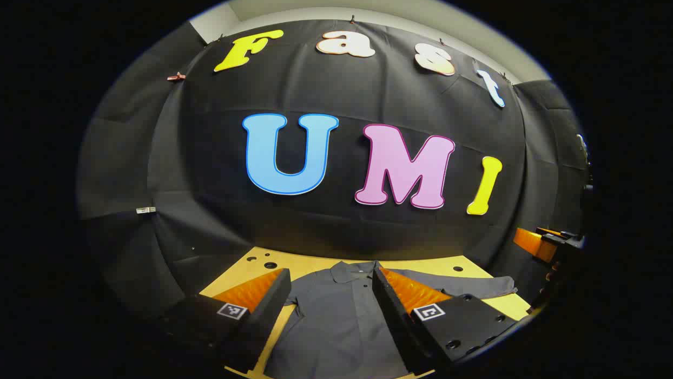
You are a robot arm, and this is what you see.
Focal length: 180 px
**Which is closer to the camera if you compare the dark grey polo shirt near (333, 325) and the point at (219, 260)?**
Comparing the dark grey polo shirt near (333, 325) and the point at (219, 260), the smaller distance from the camera belongs to the dark grey polo shirt near (333, 325).

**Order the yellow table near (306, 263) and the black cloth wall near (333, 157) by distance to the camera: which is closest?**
In this photo, of the yellow table near (306, 263) and the black cloth wall near (333, 157), the one closer to the camera is the black cloth wall.

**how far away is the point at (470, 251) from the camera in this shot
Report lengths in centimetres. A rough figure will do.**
Measured from the camera, the point at (470, 251) is 61cm away.

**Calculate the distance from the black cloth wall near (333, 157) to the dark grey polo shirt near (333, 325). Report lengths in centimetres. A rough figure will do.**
The Euclidean distance from the black cloth wall near (333, 157) to the dark grey polo shirt near (333, 325) measures 54cm.

